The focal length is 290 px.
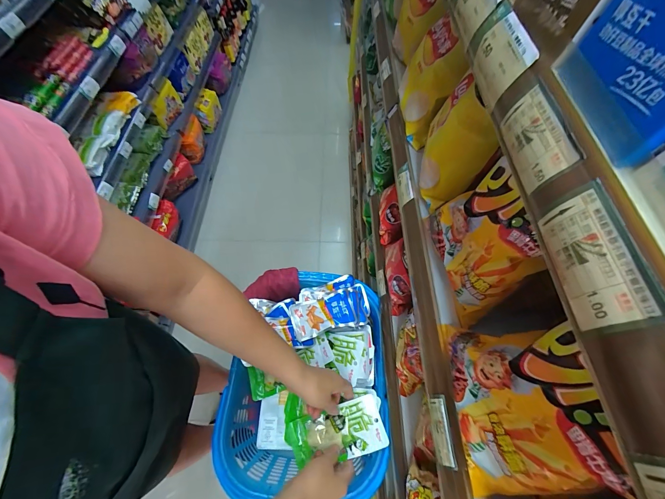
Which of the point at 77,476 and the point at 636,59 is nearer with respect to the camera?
the point at 636,59

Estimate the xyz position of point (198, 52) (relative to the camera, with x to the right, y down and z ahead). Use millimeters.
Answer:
(-656, -969, 1409)

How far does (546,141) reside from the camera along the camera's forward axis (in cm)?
15.6

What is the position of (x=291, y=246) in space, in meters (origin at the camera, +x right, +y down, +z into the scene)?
(-0.207, -0.016, 1.445)

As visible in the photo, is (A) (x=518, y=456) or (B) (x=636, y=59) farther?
(A) (x=518, y=456)

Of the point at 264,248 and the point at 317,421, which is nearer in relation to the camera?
the point at 317,421

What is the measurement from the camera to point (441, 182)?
36.7 cm

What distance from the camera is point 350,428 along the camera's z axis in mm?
505

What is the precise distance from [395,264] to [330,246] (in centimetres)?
92.1

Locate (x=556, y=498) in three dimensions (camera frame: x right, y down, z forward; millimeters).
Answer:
(198, 220, 253)

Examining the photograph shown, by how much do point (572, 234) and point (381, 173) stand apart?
0.579m

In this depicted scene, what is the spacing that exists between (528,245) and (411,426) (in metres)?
0.390

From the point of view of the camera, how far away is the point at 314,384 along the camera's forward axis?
44.4cm

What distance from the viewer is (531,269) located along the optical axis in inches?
9.72

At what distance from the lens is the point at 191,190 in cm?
163.0

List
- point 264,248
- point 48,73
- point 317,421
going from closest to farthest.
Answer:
point 317,421 → point 48,73 → point 264,248

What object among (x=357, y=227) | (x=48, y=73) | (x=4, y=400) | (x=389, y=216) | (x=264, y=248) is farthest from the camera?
(x=264, y=248)

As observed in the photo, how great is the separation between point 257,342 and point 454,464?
0.843ft

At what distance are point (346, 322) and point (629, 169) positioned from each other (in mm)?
477

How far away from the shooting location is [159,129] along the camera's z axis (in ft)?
4.105

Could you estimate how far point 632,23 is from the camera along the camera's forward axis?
0.425ft

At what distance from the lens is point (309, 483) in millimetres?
404

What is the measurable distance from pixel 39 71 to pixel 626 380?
1.258m
